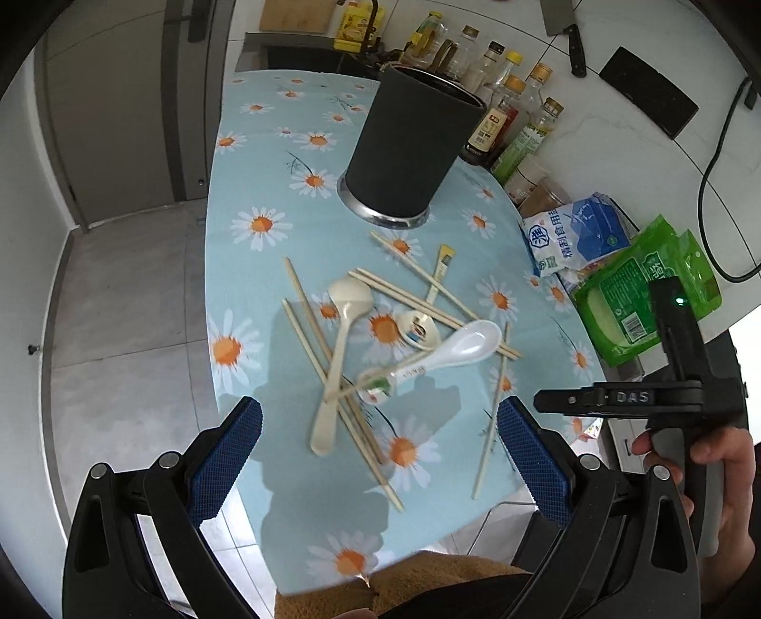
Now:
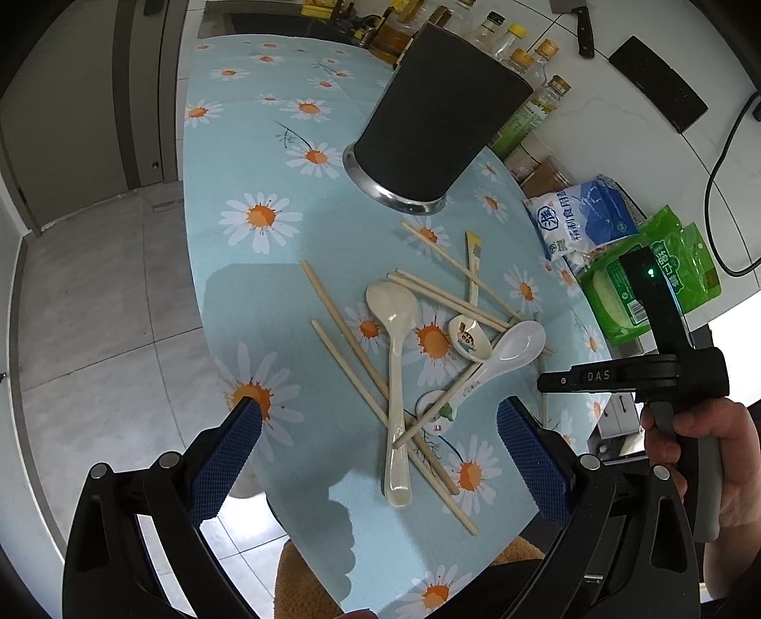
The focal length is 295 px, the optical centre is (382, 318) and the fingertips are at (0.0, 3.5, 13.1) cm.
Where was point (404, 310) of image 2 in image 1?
[356, 299]
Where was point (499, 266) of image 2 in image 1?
[471, 276]
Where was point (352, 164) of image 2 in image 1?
[343, 187]
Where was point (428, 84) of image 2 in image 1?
[389, 117]
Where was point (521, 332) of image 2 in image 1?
[473, 330]
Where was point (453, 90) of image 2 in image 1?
[407, 122]
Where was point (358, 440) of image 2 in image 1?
[299, 392]
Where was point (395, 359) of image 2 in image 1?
[341, 335]
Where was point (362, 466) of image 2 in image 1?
[298, 414]
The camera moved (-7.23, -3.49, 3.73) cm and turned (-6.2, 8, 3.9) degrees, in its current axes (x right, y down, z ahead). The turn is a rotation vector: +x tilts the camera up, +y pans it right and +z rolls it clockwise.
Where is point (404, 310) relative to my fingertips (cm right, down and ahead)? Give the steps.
Match in image 1: (356, 299)
Lens distortion: small
Corrected for the turn = (356, 299) rotated by (6.2, -8, -3.9) degrees = (311, 269)
Shift in x = 311 - 404 = -93 px
Pixels from centre = 311 - 382 = -71 px
Depth = (focal length * move right - pixels from centre * move ahead) / shift = (295 * (-7.23) - (-71) * 3.73) / (-93) = (-2132.85 - (-264.83)) / (-93) = -1868.02 / (-93) = 20.1 cm
Right of the camera = (x - centre x) * depth / focal length = (404 - 382) * 20.1 / 295 = 1.5 cm
Down from the camera = (y - centre y) * depth / focal length = (310 - 318) * 20.1 / 295 = -0.5 cm
Offset = (right, down, depth) - fingertips = (1.5, -0.5, 20.1) - (0.0, 3.5, 13.1) = (1.5, -4.0, 7.0) cm
Between the fingers? no
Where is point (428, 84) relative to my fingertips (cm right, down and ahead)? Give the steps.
Match in image 1: (389, 117)
Lens distortion: too large to triangulate
Depth by eye ≈ 16.3 cm
Right of the camera ≈ 3.4 cm
Down from the camera ≈ -17.2 cm
Offset = (right, down, depth) - fingertips = (3.4, -17.2, 16.3) - (0.0, 3.5, 13.1) = (3.4, -20.7, 3.2) cm
Between the fingers? no
